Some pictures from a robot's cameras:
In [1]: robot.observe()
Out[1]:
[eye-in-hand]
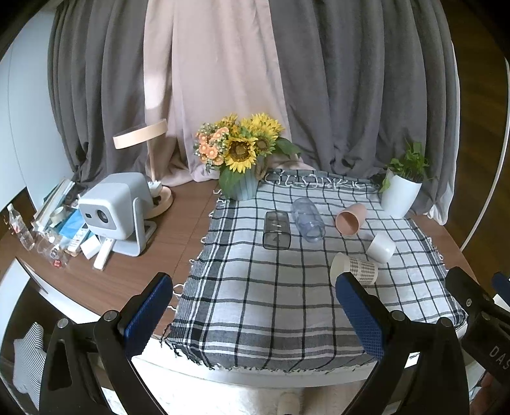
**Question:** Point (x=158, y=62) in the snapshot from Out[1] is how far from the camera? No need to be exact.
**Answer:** 19 in.

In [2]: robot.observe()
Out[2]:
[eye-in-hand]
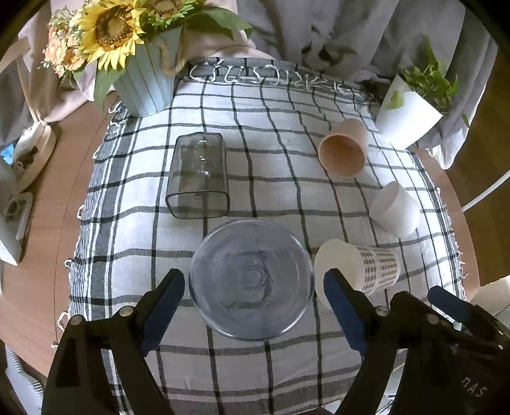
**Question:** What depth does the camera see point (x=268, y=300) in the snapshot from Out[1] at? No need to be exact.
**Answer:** 14 in.

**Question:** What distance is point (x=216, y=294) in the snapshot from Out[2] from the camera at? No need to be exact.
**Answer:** 3 in.

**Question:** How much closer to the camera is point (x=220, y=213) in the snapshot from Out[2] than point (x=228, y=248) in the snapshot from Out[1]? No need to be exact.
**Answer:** 9 in.

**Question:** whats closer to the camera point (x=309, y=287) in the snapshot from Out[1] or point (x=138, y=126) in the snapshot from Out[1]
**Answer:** Point (x=309, y=287) in the snapshot from Out[1].

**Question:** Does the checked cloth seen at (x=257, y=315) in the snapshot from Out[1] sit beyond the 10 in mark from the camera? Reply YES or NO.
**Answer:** YES.

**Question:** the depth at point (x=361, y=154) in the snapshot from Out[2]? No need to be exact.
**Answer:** 10 in.

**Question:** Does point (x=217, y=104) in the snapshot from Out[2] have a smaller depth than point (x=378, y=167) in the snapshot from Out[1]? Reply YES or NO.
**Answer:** YES.

